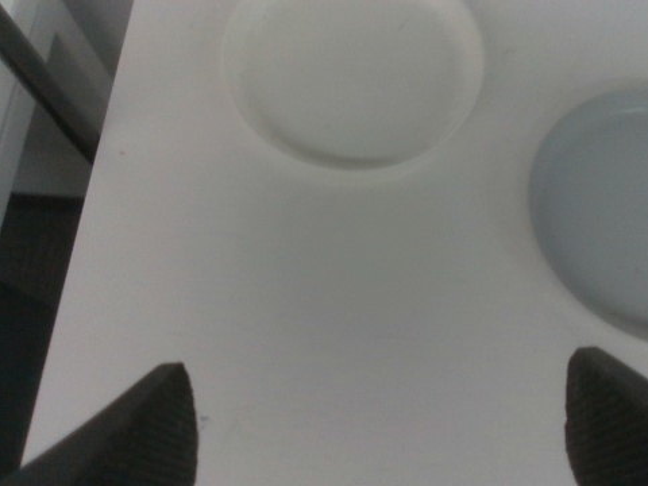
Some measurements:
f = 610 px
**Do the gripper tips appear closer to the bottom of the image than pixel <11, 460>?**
No.

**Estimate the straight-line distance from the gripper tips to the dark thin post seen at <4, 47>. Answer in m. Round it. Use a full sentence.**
The gap from the gripper tips to the dark thin post seen at <4, 47> is around 0.34 m.

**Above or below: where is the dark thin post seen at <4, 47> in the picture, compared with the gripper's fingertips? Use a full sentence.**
In the picture, the dark thin post seen at <4, 47> is above the gripper's fingertips.

